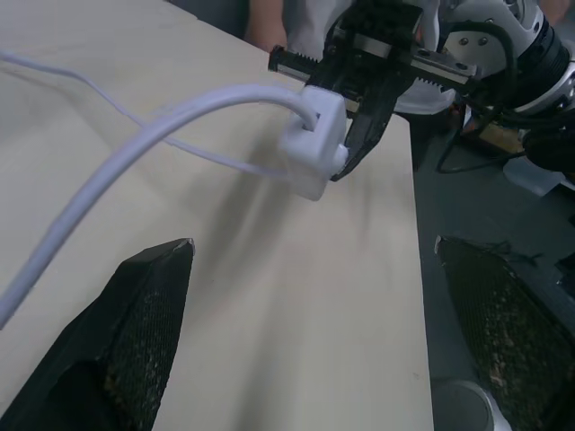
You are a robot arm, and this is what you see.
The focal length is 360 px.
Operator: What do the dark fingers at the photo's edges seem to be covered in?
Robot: Dark, textured rubber or foam
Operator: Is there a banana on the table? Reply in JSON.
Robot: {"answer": false}
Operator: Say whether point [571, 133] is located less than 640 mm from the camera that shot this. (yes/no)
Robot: Yes
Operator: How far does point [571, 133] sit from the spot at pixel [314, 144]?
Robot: 273 mm
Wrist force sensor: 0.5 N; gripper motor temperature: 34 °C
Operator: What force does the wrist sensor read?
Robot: 0.5 N
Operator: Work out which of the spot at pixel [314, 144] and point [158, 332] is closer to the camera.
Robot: Point [158, 332]
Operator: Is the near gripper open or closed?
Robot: Open
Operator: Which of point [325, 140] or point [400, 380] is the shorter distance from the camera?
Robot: Point [325, 140]
